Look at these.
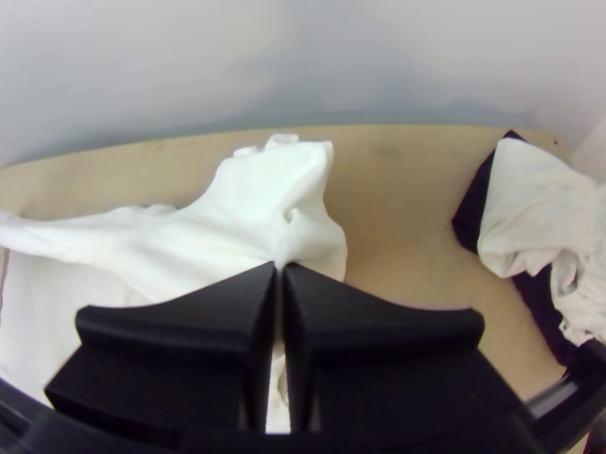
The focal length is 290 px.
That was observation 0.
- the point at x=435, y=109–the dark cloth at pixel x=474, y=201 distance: 191 millimetres.
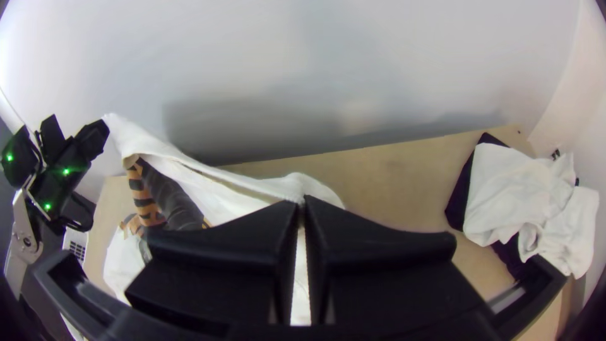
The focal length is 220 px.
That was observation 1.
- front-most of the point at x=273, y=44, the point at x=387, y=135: The point at x=273, y=44.
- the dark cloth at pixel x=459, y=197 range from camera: 236 millimetres.
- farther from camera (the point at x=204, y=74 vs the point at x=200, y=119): The point at x=200, y=119.
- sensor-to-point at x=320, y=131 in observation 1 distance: 395 millimetres.
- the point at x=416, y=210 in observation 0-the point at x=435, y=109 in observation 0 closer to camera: The point at x=416, y=210 in observation 0.
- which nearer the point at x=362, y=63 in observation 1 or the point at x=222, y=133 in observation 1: The point at x=362, y=63 in observation 1.
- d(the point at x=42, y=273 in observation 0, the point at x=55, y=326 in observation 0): 91 millimetres.
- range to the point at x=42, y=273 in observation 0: 294 millimetres.
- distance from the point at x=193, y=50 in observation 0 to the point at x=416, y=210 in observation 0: 308 millimetres.
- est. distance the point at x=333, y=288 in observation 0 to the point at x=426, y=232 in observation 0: 241 millimetres.
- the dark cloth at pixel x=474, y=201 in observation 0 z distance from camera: 259 millimetres.
